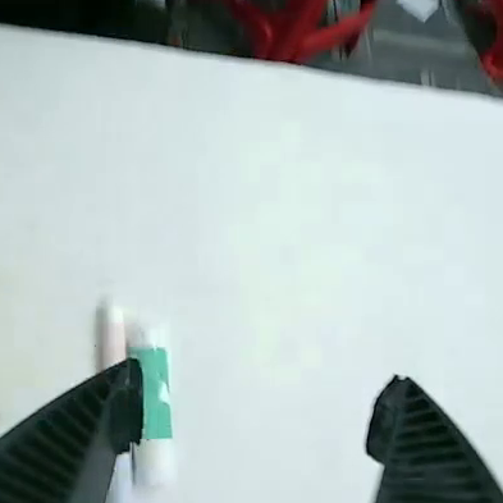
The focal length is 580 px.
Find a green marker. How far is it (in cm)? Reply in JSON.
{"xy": [147, 346], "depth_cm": 33.8}
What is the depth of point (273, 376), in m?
0.351
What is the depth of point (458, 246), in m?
0.428
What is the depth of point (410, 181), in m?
0.435
